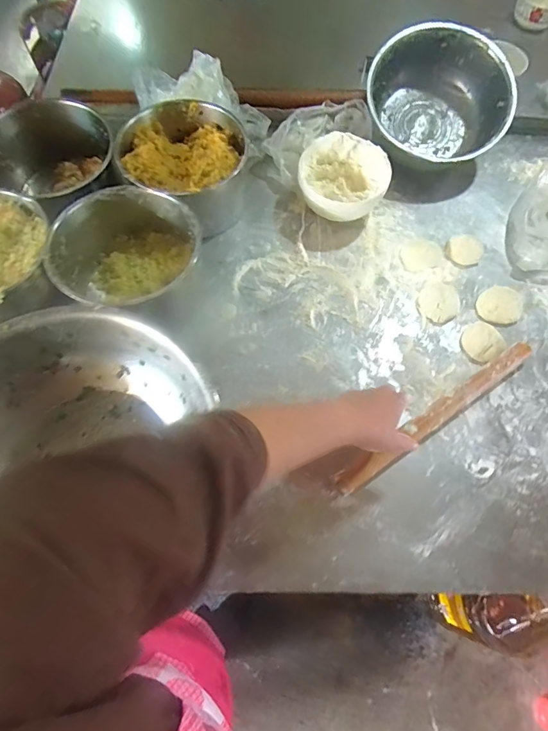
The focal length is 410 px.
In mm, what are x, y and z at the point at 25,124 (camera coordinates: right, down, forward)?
(-443, -430, 723)

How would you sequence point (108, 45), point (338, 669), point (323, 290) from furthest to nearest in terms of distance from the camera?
point (108, 45) → point (338, 669) → point (323, 290)

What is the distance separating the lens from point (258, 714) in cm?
104.5

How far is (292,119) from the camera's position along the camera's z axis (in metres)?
0.790

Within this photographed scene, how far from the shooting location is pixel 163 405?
609mm

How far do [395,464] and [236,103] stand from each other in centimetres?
73.6

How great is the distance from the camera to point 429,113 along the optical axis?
2.752ft

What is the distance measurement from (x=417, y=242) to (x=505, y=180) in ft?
0.869

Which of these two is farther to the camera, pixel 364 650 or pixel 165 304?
pixel 364 650

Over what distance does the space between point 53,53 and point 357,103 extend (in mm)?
1878

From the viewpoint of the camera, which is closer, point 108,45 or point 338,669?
point 338,669

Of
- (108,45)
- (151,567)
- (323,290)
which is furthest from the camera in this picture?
(108,45)

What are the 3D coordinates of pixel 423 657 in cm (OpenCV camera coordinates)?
(41.3, 80.6, 112.1)

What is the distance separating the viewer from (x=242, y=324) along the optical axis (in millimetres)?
664

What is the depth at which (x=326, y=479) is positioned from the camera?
572 millimetres

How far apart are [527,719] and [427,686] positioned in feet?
0.873

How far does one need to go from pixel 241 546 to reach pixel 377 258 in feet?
1.704

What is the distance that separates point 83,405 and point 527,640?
0.975m

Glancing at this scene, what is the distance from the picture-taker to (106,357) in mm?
591

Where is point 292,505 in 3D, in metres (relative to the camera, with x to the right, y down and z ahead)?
(0.026, 0.191, 0.554)

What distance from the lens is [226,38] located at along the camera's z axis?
1.148 m

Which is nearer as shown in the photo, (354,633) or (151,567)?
(151,567)

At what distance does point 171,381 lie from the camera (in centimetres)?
57.5
